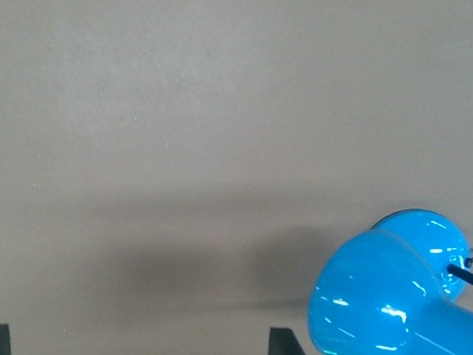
does the tool need to go right to center on the lamp
Yes.
Tell me the distance from the viewpoint to the lamp. Give it in cm. Round it.
31 cm.
